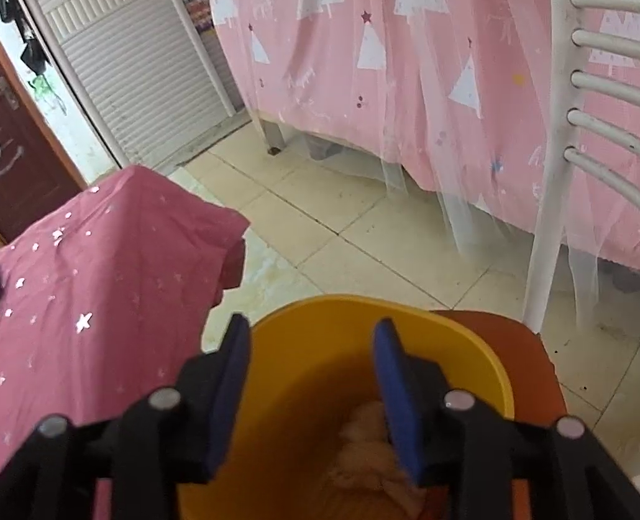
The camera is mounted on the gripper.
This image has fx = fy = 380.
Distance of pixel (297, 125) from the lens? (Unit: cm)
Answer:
142.0
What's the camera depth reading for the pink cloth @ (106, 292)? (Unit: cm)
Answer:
21.9
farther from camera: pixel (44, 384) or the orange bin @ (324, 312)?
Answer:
orange bin @ (324, 312)
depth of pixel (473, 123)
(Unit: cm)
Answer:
77.6
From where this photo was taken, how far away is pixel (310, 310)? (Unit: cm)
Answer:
30.8
